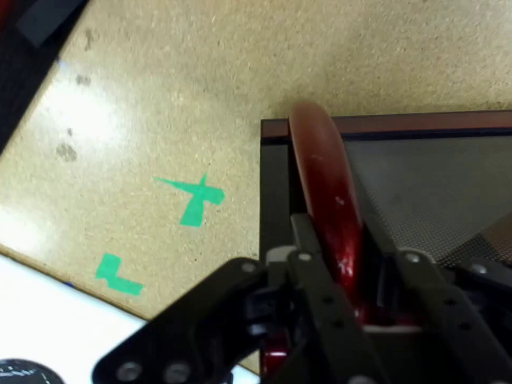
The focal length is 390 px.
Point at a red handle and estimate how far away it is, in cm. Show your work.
Position in the image: (322, 165)
Edges: (311, 217), (358, 206)
Apparent span = √((358 - 311)² + (217 - 206)²) = 48 px
Real span ≈ 1.9 cm
Distance = focal length × real span / apparent span = 390 × 1.9 / 48 = 15.4 cm
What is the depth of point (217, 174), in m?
0.42
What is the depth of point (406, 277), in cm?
11.7
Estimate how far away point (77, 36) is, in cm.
35.0
